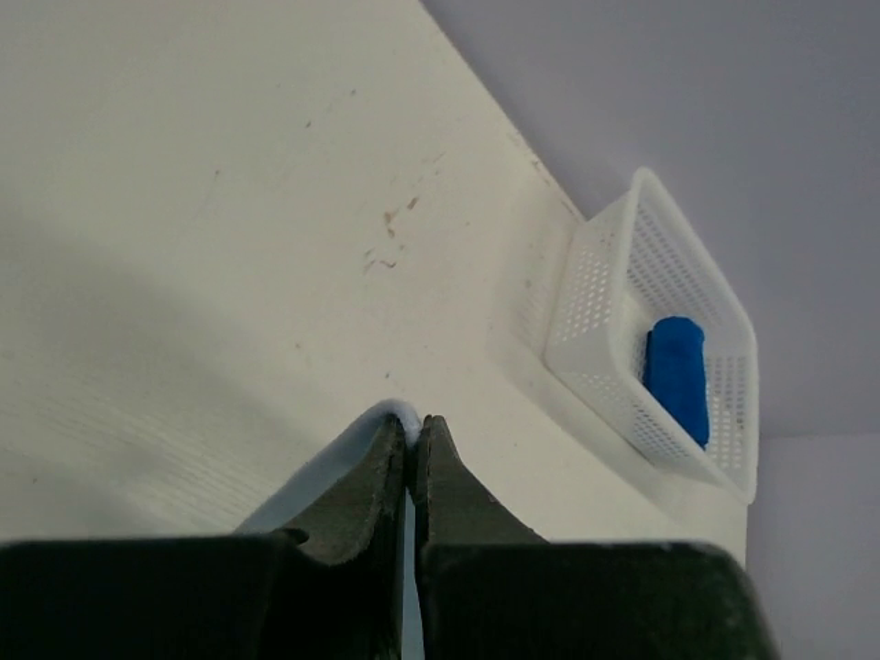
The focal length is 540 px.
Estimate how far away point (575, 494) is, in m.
0.556
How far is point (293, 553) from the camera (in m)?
0.036
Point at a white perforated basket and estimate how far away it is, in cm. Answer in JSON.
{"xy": [640, 268], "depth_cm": 68.4}
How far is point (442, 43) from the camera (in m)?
0.534
